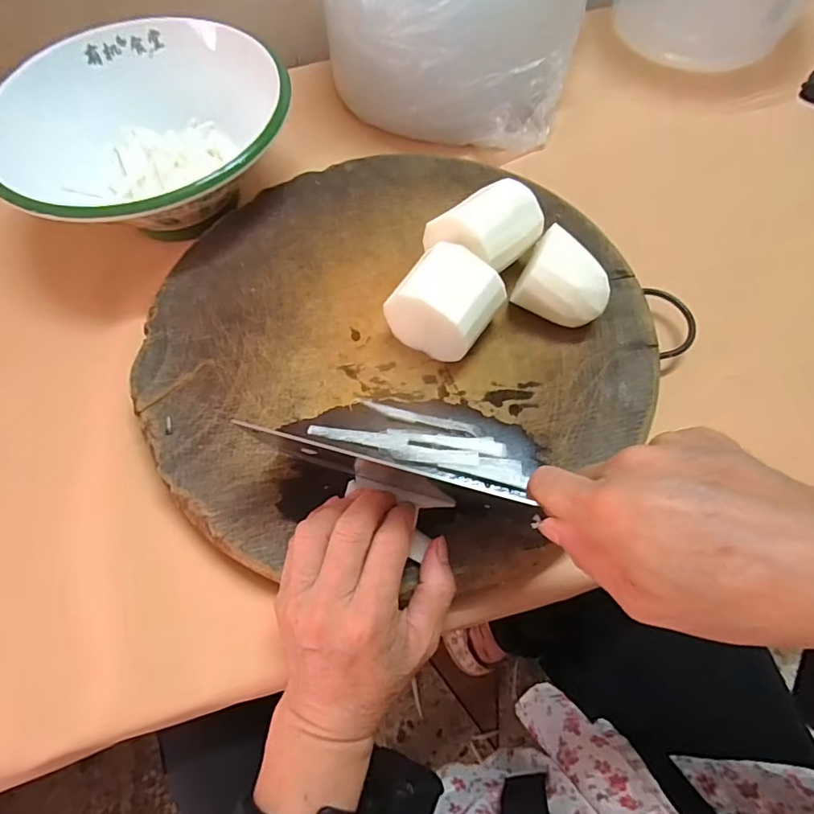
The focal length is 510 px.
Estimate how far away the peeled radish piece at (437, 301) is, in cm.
33.3
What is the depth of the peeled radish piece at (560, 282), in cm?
34.3
